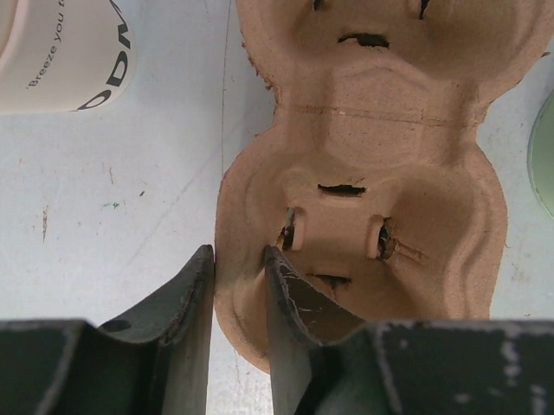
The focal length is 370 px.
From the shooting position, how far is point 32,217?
0.715 ft

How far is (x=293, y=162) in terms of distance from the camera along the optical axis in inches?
5.62

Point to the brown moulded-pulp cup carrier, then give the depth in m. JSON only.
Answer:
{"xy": [394, 174], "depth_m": 0.146}

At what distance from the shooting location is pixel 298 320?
0.247 ft

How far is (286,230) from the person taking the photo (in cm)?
17.9

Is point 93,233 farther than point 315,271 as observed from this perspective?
Yes

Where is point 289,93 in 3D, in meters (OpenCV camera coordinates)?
(0.004, -0.040, 0.130)

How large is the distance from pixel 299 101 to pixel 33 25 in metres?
0.09

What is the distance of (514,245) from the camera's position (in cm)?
21.5

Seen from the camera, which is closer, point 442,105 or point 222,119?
point 442,105

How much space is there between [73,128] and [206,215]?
0.09 metres

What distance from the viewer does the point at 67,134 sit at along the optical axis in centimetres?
20.9

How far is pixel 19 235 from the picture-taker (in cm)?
22.0

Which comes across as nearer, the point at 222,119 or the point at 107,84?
the point at 107,84

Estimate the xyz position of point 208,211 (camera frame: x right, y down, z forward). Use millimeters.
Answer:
(-41, 2, 215)

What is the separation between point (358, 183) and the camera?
0.514ft

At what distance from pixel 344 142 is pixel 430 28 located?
0.07 meters

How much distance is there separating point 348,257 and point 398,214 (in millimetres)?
30
